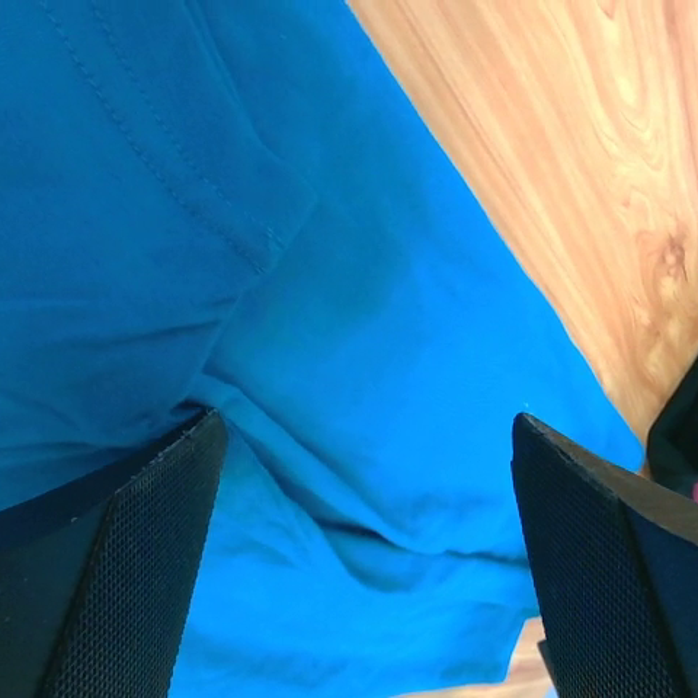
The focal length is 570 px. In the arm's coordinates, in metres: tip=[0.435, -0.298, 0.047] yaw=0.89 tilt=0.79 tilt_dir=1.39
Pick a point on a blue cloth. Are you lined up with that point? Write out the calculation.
Blue cloth: pixel (170, 207)
Where the gripper would land if lowered straight down: (299, 385)
Error right in the image ~ -0.031 m
Error up in the image ~ 0.059 m
Image right, in the arm's axes = (cos(yaw), sin(yaw)) = (cos(0.89), sin(0.89)) = (0.629, 0.777)
Image up, in the arm's axes = (-sin(yaw), cos(yaw)) = (-0.777, 0.629)
Move = error right * image right + error up * image up = -0.031 * (0.629, 0.777) + 0.059 * (-0.777, 0.629) = (-0.065, 0.013) m
Target = tip + move = (0.435, -0.298) + (-0.065, 0.013) = (0.370, -0.285) m
Length of the move = sqrt((-0.065)**2 + 0.013**2) = 0.066 m
Lined up (within 0.02 m)? 0.066 >= 0.02, so no
